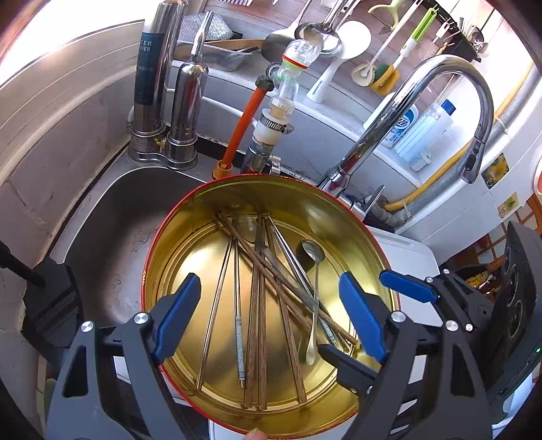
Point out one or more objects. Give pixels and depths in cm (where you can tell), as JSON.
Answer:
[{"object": "small metal spoon", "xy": [313, 257], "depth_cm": 27.5}, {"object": "steel sink basin", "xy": [112, 244], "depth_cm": 26.7}, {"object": "water purifier", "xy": [152, 85]}, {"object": "chrome tap", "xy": [418, 82], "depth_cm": 16.3}, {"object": "larger spoon", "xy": [249, 225], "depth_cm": 28.1}]

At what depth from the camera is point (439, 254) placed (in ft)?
1.649

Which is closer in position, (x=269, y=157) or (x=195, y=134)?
(x=269, y=157)

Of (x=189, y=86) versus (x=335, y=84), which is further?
(x=335, y=84)

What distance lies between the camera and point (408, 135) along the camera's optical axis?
1.193 feet

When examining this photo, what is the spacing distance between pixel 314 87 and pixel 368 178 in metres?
0.240

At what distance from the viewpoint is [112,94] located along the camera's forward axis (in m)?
0.224

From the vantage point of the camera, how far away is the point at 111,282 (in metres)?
0.253

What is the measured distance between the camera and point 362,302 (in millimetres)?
85

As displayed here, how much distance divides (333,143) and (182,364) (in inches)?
17.30

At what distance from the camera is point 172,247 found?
0.217 m

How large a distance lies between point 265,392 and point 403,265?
1.242 ft

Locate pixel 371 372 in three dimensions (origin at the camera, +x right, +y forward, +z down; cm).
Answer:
(5.7, 8.2, 8.4)

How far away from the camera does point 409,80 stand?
170mm

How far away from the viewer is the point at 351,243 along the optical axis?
276mm

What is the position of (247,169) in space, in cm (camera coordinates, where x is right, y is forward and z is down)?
(-2.4, 22.4, -5.8)

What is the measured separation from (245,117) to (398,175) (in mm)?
366

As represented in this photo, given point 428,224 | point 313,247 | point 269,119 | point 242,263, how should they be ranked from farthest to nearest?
1. point 428,224
2. point 313,247
3. point 242,263
4. point 269,119
